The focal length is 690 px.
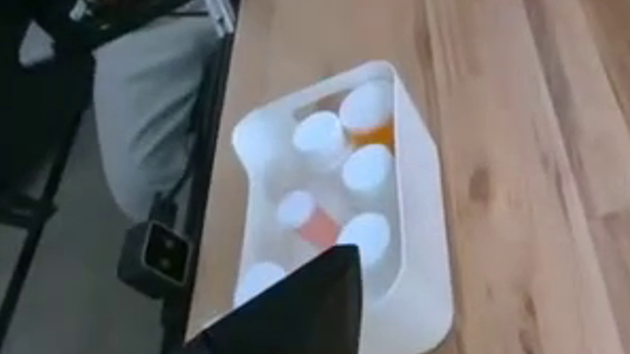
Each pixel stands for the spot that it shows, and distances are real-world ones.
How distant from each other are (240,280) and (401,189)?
0.401ft

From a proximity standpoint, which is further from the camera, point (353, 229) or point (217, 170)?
point (217, 170)

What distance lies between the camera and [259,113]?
20.45 inches

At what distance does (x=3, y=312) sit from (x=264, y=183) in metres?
1.957

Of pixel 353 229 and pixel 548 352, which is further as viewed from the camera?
pixel 353 229

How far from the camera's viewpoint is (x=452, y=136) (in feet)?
1.699

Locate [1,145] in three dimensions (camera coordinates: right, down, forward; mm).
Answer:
(-956, -104, 2406)

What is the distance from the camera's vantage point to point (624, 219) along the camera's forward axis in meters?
0.395

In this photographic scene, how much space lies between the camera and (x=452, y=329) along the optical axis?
425 mm

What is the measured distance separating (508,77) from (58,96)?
2269 millimetres

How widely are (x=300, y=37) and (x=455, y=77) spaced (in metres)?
0.218

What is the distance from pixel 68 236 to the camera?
2.326m

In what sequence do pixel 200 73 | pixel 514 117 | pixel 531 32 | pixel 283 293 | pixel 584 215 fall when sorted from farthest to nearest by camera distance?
pixel 200 73 > pixel 531 32 > pixel 514 117 > pixel 584 215 > pixel 283 293

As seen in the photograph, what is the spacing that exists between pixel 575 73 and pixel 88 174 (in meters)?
2.210

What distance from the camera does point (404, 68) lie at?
23.54 inches

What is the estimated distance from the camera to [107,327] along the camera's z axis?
77.27 inches

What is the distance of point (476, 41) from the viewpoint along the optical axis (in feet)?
1.859

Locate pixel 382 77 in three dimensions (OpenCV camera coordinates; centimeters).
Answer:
(4.9, -7.0, 48.4)

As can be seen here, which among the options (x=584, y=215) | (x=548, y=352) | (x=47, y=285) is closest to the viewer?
(x=548, y=352)

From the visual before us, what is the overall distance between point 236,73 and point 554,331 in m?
0.464

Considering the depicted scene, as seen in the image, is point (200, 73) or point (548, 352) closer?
point (548, 352)

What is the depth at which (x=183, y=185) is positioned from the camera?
0.643m

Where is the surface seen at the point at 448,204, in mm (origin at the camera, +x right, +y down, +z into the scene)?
(96, 20, 482)
